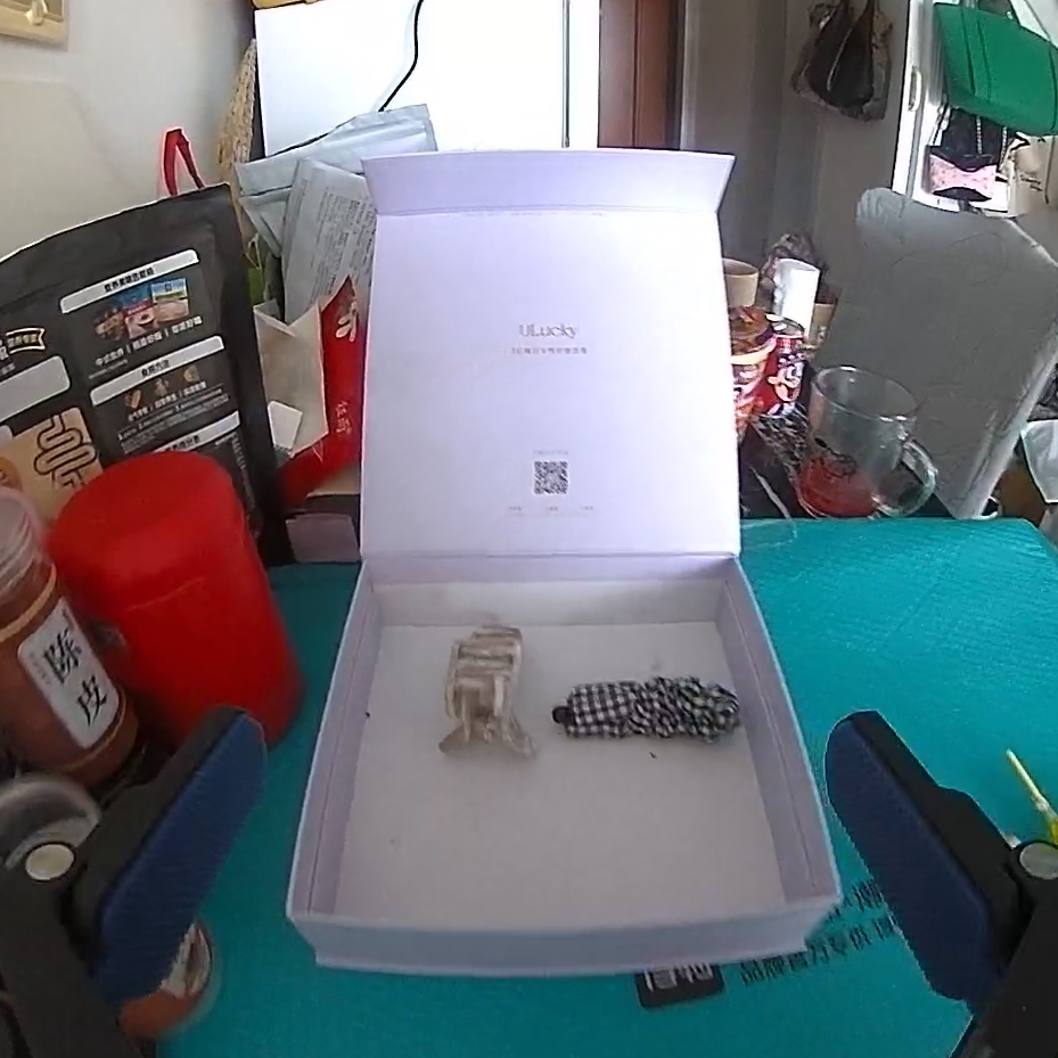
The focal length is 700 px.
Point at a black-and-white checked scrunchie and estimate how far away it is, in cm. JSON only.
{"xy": [665, 704], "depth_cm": 34.5}
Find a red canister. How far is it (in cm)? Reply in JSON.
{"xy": [153, 549], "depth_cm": 26.7}
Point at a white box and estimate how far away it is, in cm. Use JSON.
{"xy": [544, 293], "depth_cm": 40.7}
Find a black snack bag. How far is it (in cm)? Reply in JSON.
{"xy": [101, 344], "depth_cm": 31.6}
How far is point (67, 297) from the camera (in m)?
0.297
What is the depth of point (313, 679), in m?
0.388
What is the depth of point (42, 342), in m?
0.294
